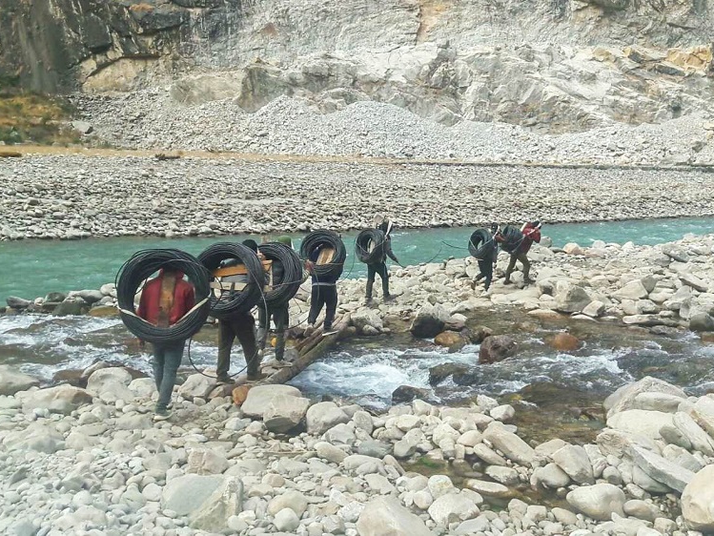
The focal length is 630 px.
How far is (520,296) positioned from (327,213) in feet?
44.1

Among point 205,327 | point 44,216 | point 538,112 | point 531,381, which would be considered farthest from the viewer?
point 538,112

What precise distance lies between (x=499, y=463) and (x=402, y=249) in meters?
14.4

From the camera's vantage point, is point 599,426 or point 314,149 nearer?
point 599,426

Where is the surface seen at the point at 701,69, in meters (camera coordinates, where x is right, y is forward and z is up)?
(31.86, 56.25, 18.42)

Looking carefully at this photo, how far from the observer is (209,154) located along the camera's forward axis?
36912mm

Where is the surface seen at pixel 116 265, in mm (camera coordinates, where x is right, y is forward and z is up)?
(-5802, 15829, 58)

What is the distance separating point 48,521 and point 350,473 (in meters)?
2.02

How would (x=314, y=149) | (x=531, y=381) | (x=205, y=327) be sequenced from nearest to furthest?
(x=531, y=381)
(x=205, y=327)
(x=314, y=149)

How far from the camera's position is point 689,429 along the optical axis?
5.09 m

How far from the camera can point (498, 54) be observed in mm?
52181

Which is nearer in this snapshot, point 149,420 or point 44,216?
point 149,420

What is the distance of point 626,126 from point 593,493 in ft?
168

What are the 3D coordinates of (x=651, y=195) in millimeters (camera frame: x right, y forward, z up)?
(15481, 32122, 3786)

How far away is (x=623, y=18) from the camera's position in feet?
192

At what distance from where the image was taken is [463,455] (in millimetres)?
5270

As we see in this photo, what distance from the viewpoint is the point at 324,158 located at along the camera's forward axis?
36278 mm

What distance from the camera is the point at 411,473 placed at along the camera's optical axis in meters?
4.92

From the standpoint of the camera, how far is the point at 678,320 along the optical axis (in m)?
9.95

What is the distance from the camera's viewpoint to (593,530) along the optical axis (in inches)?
159

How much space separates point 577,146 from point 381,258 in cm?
4036

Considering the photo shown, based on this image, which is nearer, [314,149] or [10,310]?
[10,310]

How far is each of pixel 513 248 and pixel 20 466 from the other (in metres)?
9.51
